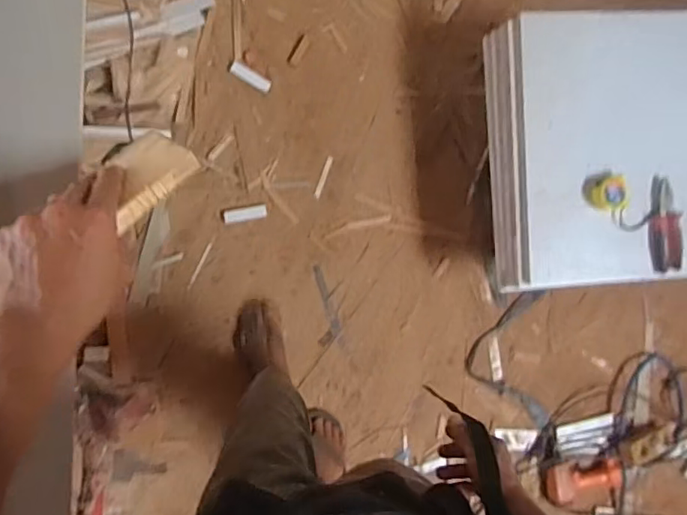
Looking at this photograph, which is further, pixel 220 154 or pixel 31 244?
pixel 220 154

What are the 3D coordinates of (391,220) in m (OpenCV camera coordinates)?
(0.120, -0.091, 1.376)

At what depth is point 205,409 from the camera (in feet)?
4.305

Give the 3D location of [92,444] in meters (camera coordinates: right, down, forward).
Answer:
(-0.544, 0.405, 1.211)

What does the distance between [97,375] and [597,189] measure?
3.744 feet

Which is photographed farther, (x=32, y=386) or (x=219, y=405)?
(x=219, y=405)

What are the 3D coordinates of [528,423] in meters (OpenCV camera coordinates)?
(0.477, 0.428, 1.425)

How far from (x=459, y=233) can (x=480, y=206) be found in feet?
0.275

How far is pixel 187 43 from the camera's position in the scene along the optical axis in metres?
1.297

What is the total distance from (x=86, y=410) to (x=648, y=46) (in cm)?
140.6

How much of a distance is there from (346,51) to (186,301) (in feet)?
2.355

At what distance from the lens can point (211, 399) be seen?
4.309 feet

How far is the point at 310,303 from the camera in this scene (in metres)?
1.347

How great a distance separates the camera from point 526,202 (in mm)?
1125

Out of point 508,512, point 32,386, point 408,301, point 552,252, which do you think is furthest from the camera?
point 408,301

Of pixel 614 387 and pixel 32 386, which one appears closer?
pixel 32 386

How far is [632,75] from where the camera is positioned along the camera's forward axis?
1.127 metres

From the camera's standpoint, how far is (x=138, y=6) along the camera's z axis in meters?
1.243

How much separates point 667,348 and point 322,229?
965mm

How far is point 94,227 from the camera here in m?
0.406

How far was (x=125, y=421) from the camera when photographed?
1.249 meters

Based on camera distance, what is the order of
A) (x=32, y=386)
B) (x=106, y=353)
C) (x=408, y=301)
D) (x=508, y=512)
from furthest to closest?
(x=408, y=301) > (x=106, y=353) > (x=508, y=512) > (x=32, y=386)

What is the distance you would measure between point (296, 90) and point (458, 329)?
2.335 feet
